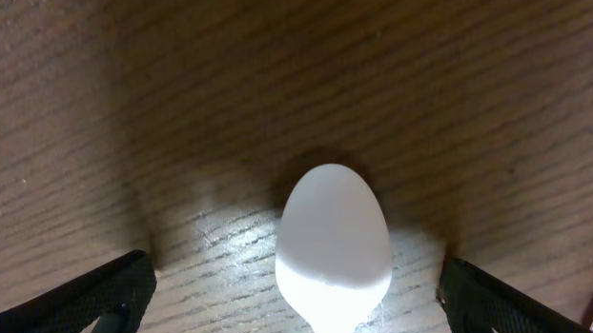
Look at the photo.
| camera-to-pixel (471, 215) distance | 3.5 in |
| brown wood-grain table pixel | (184, 82) |
